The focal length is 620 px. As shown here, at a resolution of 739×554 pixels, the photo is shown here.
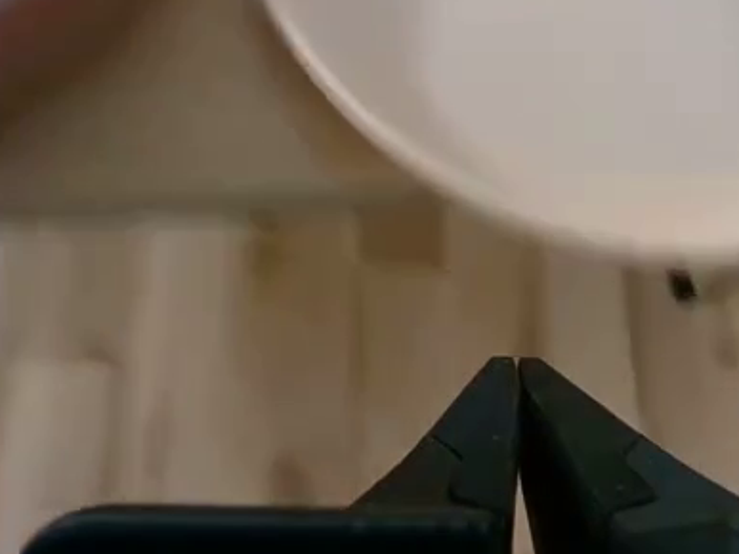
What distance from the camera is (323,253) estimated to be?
11.18 inches

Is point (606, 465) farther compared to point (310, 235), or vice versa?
point (310, 235)

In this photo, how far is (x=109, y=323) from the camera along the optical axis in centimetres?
27.3

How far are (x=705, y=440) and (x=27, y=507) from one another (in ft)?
0.927

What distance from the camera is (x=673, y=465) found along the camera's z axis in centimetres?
6.3

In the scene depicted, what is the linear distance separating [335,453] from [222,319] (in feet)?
0.242

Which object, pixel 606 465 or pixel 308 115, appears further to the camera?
pixel 308 115

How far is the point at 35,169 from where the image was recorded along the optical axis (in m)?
0.290

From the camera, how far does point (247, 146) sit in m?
0.297

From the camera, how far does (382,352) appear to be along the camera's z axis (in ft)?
0.893

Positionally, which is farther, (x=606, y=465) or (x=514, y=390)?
(x=514, y=390)

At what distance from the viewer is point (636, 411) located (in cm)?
26.9

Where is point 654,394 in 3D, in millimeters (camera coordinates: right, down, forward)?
(132, 55, 271)

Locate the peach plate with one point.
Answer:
[617,85]

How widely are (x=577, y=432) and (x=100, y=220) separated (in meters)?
0.258

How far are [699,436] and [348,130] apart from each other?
220mm

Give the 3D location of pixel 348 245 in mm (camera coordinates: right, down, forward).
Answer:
(-8, -14, 285)

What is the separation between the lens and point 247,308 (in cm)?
27.6
